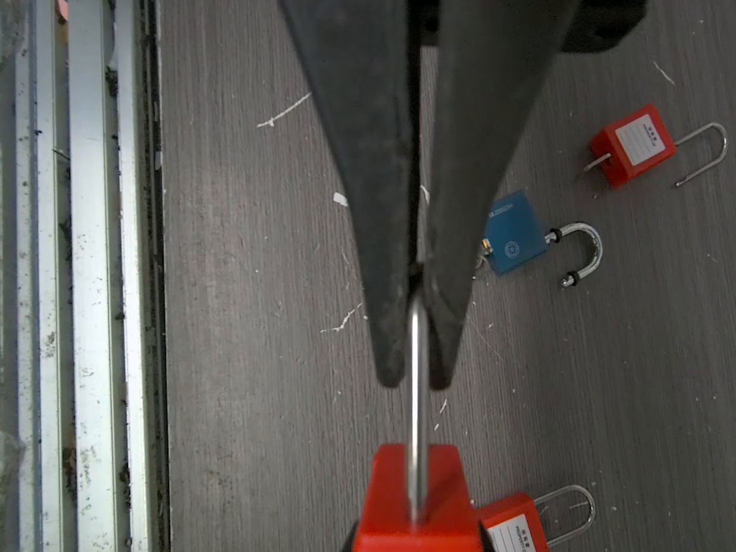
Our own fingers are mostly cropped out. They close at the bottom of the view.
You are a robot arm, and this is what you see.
- Horizontal alignment with the blue square padlock requires moving which way, left or right?
- right
- How far to go forward till I'm level with the blue square padlock, in centimetres? Say it as you would aloud.
- twenty centimetres
- What's the left-right, up-down, front-back correction to get the jaws on the thin steel shackle, in centimetres? Say it as you would aloud.
- right by zero centimetres, then up by four centimetres, then back by one centimetre
